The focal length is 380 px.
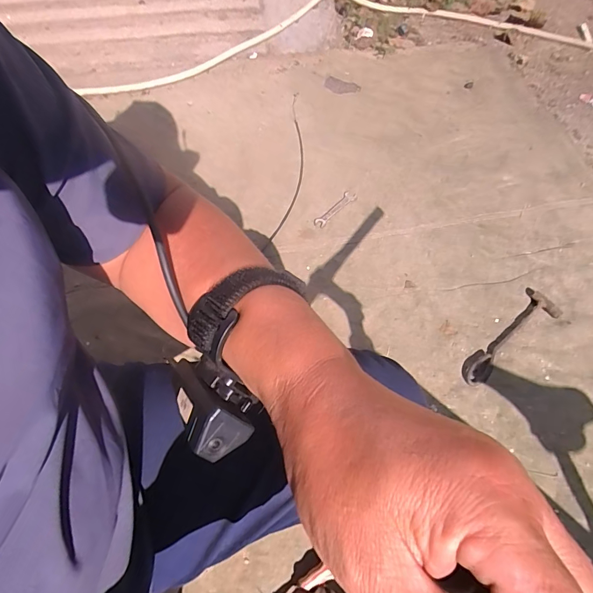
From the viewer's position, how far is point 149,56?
137.7cm

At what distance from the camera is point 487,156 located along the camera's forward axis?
1.065 metres

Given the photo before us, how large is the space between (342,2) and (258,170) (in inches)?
32.27

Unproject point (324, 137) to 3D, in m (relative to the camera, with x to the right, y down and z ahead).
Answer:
(0.086, -0.483, 1.163)

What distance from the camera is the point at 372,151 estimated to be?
1120 millimetres

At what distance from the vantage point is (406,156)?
3.622ft

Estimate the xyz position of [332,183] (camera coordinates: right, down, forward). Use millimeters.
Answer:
(101, -319, 1084)

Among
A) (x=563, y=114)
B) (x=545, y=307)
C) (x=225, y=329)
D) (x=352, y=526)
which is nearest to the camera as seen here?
(x=352, y=526)

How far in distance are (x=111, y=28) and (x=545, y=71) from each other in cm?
147.0

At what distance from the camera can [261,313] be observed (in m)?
0.200

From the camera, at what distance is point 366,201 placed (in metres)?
1.041

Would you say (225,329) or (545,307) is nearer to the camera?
(225,329)

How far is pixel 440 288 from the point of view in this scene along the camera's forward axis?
89.7 centimetres

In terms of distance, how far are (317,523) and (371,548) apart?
21 millimetres

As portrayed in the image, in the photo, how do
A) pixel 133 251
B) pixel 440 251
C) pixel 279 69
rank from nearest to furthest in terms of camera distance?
pixel 133 251 < pixel 440 251 < pixel 279 69

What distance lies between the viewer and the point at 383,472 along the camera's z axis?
0.418 feet

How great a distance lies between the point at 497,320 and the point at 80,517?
2.797ft

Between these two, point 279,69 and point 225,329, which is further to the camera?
point 279,69

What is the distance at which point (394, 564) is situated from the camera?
12.2 centimetres

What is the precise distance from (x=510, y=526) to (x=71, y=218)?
0.249 m

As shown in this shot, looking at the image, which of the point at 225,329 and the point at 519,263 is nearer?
the point at 225,329

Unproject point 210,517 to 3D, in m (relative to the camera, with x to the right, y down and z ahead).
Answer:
(-0.075, 0.191, 0.330)

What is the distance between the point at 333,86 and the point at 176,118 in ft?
1.794
